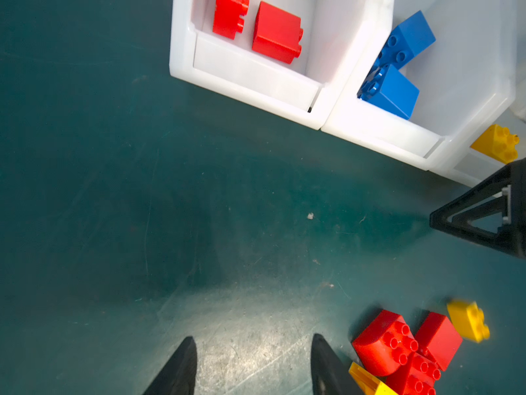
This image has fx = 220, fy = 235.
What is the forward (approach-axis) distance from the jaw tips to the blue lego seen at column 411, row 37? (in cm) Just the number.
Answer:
18.8
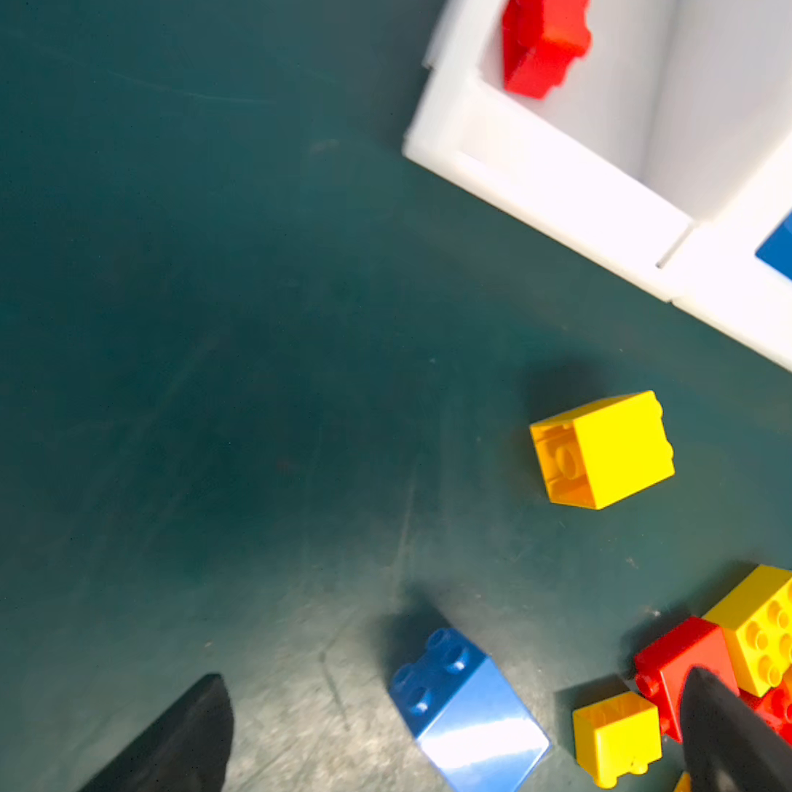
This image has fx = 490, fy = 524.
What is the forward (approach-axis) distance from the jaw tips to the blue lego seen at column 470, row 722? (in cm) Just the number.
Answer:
2.8
